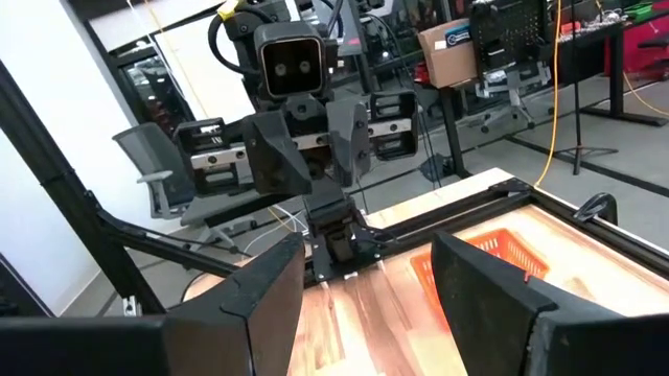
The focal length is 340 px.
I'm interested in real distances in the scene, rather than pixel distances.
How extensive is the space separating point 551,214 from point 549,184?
6.145ft

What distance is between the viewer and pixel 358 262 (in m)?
0.612

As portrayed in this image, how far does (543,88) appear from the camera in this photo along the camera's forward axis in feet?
10.754

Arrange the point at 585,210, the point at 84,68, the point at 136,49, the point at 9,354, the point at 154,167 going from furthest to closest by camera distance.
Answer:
1. the point at 136,49
2. the point at 84,68
3. the point at 154,167
4. the point at 585,210
5. the point at 9,354

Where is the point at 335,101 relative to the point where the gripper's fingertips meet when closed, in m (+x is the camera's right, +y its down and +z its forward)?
(-0.015, -0.083, 0.144)

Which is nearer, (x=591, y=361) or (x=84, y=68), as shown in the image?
(x=591, y=361)

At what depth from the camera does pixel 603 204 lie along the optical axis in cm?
52.9

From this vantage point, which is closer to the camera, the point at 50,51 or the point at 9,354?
the point at 9,354

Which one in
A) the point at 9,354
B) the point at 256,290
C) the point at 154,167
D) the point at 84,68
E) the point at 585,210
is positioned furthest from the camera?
the point at 84,68

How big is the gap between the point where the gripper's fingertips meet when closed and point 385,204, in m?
2.528

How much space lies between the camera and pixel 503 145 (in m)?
2.919

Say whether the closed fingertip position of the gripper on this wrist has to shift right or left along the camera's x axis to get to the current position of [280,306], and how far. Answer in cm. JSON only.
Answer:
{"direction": "left", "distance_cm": 2.4}

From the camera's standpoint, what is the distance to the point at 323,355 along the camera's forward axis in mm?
470

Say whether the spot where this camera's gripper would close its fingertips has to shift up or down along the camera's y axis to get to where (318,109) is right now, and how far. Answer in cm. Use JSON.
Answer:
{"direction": "up", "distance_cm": 8.0}

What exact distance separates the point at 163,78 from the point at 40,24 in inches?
36.05

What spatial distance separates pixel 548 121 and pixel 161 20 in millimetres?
3528

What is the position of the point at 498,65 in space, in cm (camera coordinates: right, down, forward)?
(95.4, -74.5, 204.6)

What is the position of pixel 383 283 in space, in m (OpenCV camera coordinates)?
(0.070, 0.161, 0.567)

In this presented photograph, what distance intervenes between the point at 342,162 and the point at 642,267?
466 millimetres

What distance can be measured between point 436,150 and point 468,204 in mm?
2557

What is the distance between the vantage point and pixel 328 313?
0.541 metres

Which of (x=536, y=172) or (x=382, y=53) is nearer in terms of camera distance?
(x=536, y=172)

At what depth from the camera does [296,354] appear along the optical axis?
1.599 ft

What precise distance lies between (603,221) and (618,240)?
0.044m

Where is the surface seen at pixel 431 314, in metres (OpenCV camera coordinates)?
(0.127, 0.179, 0.474)

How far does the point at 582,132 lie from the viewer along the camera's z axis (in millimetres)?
2686

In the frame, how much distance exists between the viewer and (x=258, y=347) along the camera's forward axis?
0.064m
